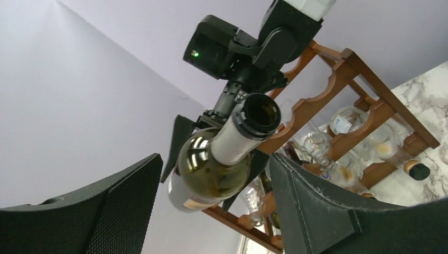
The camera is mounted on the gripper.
**Along the viewing direction, how far away is the bottle @ (x=210, y=174)? Roughly is fine.**
20 centimeters

**Find: distance between gripper tips and the rack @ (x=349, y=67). Roughly is fine.**
33 centimeters

**Is the pointing axis of your fingers within 2.6 centimeters of the bottle @ (x=210, y=174)? Reply YES or NO.**
NO

